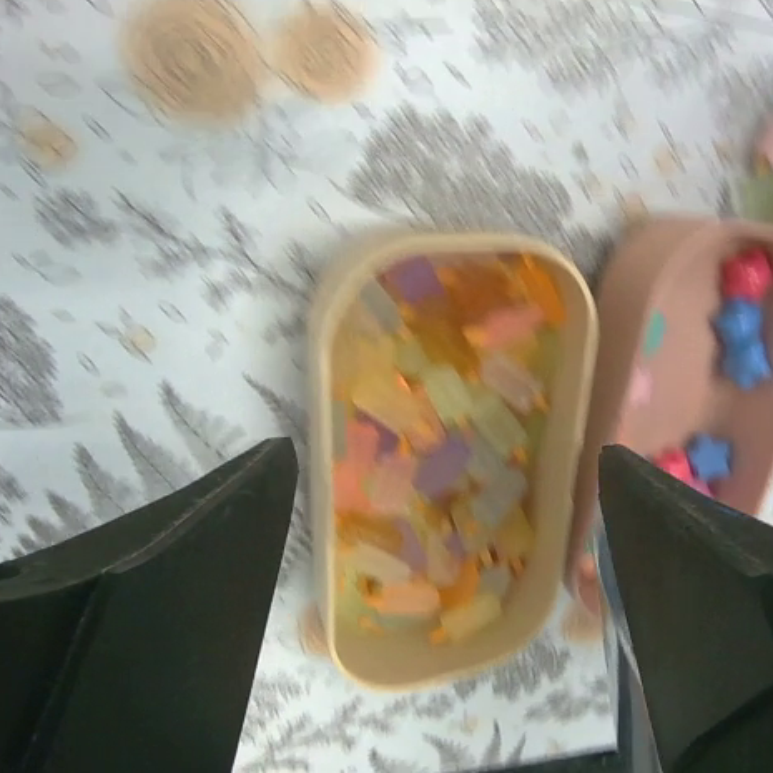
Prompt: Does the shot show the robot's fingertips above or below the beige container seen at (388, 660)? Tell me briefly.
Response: The robot's fingertips appear above the beige container seen at (388, 660) in the shot.

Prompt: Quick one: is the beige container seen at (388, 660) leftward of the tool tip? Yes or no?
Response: yes

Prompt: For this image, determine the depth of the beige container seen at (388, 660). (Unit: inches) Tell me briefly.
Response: Close to 10.9 inches.

